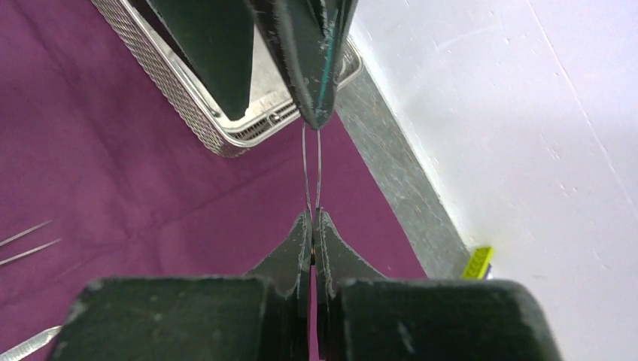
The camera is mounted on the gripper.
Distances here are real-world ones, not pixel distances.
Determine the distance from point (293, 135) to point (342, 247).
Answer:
34.4 centimeters
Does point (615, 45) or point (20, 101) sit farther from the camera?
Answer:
Point (615, 45)
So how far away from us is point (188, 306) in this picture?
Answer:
3.2 centimeters
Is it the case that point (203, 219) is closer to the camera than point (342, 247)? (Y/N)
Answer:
N
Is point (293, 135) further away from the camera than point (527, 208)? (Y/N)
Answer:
N
